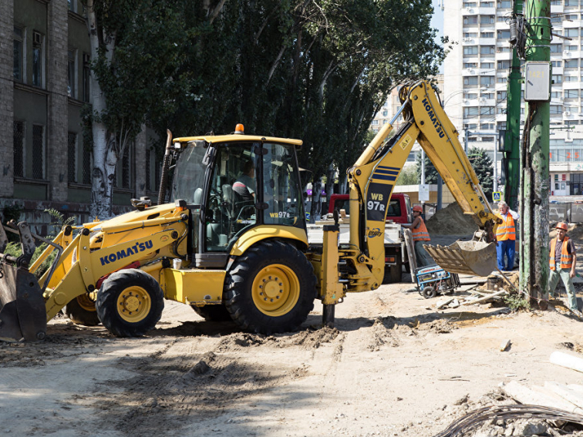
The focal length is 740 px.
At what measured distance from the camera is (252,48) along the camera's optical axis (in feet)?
87.0

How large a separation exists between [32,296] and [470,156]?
66.2 m

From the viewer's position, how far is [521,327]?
10190 mm

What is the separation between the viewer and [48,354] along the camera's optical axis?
831 centimetres

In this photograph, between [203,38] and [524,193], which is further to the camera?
[203,38]

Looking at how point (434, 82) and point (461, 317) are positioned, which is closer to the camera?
point (461, 317)

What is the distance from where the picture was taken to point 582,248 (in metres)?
29.9

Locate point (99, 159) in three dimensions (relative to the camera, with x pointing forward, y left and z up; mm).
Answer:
(19172, 4973, 1521)

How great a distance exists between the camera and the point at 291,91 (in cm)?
3156

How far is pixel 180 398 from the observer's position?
266 inches

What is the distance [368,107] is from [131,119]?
2546 cm

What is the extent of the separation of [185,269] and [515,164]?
11309 mm

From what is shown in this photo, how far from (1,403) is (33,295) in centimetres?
267

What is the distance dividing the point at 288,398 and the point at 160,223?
4126mm

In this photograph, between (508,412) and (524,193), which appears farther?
(524,193)

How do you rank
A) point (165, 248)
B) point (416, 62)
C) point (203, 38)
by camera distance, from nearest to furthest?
1. point (165, 248)
2. point (203, 38)
3. point (416, 62)

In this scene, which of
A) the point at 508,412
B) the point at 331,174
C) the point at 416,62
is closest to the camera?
the point at 508,412

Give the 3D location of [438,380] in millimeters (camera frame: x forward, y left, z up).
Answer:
(7282, -1446, -1594)

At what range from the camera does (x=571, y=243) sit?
1249cm

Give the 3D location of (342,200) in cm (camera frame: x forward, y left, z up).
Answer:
(2004, -139, 48)

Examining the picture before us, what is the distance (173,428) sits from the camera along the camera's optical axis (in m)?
5.79

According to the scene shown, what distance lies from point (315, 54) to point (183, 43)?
15829 mm

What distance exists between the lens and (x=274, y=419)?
19.8 ft
